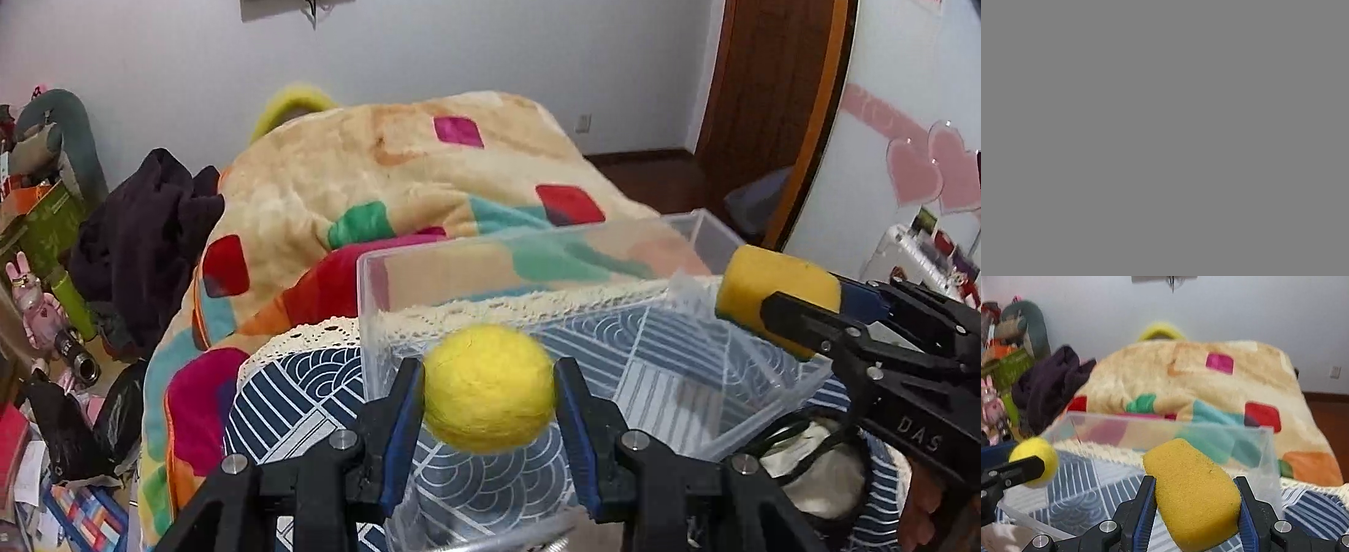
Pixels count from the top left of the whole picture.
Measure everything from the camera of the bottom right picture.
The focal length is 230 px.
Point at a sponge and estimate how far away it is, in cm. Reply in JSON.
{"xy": [1195, 497], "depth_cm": 10.0}
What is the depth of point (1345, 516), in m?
0.196
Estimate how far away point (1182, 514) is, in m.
0.095
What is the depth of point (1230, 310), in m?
1.273
